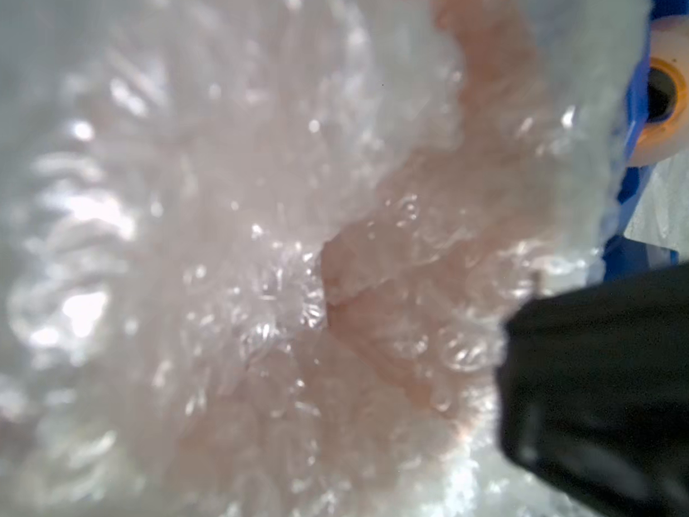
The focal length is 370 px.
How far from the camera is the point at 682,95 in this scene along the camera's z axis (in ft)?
0.558

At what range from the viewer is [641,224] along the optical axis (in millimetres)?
350

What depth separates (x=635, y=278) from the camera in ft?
0.177

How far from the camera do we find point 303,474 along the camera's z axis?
6.7 cm

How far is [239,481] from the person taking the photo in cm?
6.2

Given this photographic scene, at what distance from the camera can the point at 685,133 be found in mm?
177
